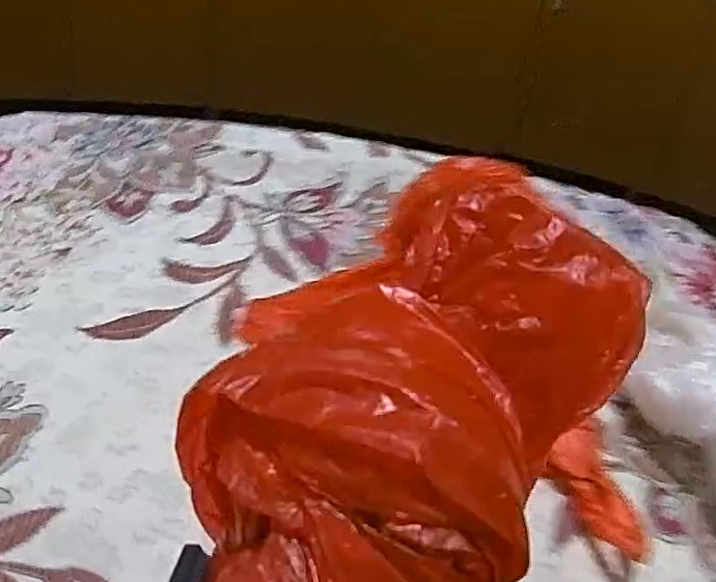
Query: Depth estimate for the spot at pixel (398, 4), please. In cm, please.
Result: Around 140.6 centimetres
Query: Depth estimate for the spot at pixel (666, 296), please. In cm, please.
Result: Around 33.6 centimetres
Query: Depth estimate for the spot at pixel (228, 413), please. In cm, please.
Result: Around 9.5 centimetres
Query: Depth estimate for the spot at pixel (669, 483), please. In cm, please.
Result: Around 22.0 centimetres
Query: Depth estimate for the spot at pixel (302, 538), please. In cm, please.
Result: Around 8.4 centimetres
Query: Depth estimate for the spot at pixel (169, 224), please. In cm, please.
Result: Around 29.5 centimetres
